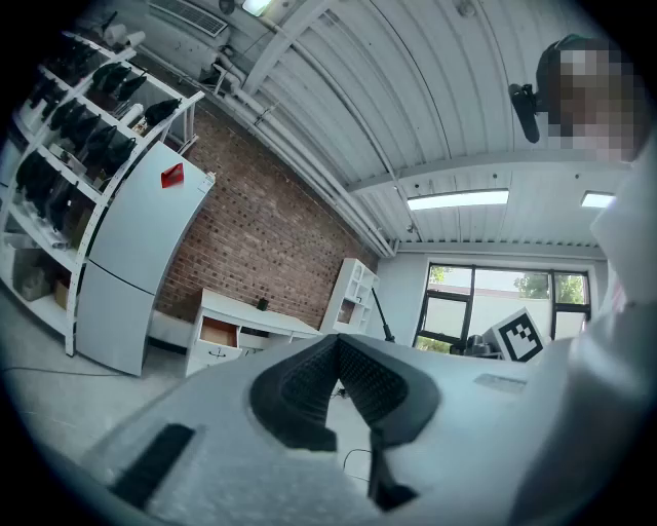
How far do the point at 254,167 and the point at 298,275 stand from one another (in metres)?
1.503

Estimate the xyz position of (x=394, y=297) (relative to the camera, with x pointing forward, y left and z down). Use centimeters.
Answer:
(311.8, -127.1, 79.5)

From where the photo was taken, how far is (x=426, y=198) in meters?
1.631

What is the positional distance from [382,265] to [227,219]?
126.25 inches

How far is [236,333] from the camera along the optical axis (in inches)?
41.54

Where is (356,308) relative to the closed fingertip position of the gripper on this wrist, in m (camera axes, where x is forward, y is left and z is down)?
(2.769, -0.412, 0.883)

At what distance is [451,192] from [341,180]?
5.247ft

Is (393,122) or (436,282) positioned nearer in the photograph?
(393,122)

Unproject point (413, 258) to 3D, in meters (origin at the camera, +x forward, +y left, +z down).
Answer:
(3.244, -1.750, -0.038)

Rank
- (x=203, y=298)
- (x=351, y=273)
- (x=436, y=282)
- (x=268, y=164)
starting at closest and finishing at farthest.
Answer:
(x=203, y=298), (x=268, y=164), (x=351, y=273), (x=436, y=282)

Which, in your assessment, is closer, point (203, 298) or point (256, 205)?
point (203, 298)

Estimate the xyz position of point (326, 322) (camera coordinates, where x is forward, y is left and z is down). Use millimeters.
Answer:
(2340, 125, 981)

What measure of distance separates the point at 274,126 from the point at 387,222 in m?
2.504

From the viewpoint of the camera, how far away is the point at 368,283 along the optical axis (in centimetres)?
285.6

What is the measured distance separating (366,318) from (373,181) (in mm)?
2467

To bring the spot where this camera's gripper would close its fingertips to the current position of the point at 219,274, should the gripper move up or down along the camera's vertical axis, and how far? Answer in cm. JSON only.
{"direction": "down", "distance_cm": 10.1}

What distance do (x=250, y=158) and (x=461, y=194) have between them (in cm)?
244.8

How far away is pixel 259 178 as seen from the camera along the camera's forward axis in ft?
5.325

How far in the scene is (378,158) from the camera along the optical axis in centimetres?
178.6

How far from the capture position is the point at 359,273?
8.638 ft

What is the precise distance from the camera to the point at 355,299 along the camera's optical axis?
8.484 feet

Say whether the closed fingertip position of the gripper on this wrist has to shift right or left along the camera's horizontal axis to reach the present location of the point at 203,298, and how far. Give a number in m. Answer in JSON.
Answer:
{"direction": "left", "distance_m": 1.051}

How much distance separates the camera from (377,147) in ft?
4.958

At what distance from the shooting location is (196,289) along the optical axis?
1226 mm

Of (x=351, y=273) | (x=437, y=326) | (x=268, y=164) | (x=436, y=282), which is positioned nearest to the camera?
(x=268, y=164)

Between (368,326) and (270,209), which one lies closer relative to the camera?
(270,209)

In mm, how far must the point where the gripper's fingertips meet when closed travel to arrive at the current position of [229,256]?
1769
